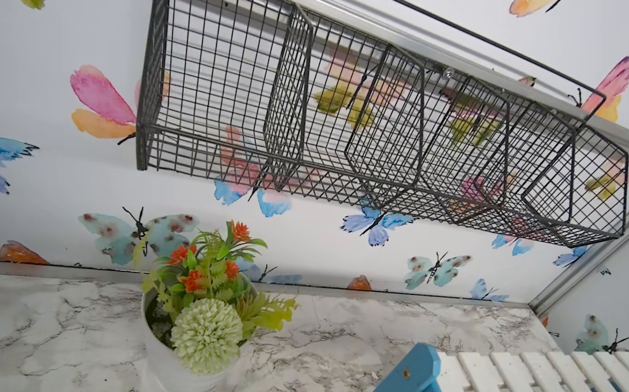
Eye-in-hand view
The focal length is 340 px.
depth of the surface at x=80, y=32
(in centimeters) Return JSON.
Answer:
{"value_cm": 34.5}
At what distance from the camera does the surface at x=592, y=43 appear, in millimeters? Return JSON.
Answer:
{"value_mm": 476}
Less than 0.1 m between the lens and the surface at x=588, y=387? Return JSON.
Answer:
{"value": false}
